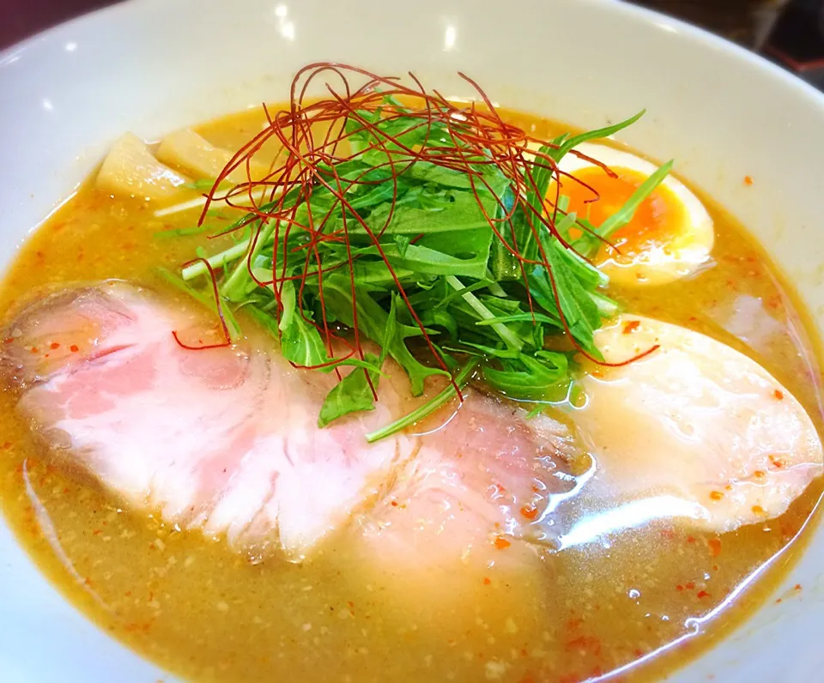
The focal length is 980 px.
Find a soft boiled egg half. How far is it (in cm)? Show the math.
Location: (651, 225)
Opposite edges: (567, 154), (698, 269)
Size in pixels = sqrt((698 - 567)^2 + (269 - 154)^2) = 174 px
Physical size: about 4.2 cm
Distance = focal length * physical size / size in pixels = 980 * 4.2 / 174 = 23.7 cm
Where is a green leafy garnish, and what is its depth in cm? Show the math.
Location: (420, 254)
Opposite edges: (162, 233), (605, 278)
Size in pixels = sqrt((605 - 162)^2 + (278 - 233)^2) = 445 px
Physical size: about 9.4 cm
Distance = focal length * physical size / size in pixels = 980 * 9.4 / 445 = 20.7 cm
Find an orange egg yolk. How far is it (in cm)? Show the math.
Location: (613, 197)
Opposite edges: (563, 181), (680, 235)
Size in pixels = sqrt((680 - 563)^2 + (235 - 181)^2) = 129 px
Physical size: about 3.1 cm
Distance = focal length * physical size / size in pixels = 980 * 3.1 / 129 = 23.6 cm
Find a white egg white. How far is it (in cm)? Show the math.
Location: (662, 254)
Opposite edges: (584, 142), (691, 273)
Size in pixels = sqrt((691 - 584)^2 + (273 - 142)^2) = 169 px
Physical size: about 4.1 cm
Distance = focal length * physical size / size in pixels = 980 * 4.1 / 169 = 23.8 cm
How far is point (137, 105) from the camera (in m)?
0.250
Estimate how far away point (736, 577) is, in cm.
18.9
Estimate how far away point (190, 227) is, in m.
0.238
